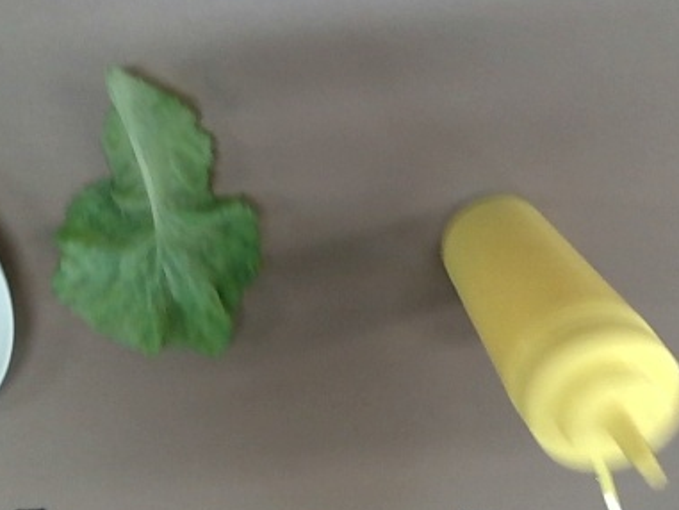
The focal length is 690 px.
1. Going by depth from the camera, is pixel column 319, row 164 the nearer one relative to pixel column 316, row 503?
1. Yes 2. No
1
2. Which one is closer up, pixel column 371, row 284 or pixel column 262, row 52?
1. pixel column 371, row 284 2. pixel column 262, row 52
2
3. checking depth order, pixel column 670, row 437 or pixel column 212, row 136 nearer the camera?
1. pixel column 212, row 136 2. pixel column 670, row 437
1
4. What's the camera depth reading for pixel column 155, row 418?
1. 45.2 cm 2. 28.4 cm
1
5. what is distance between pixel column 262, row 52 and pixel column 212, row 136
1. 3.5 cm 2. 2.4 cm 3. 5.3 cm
3
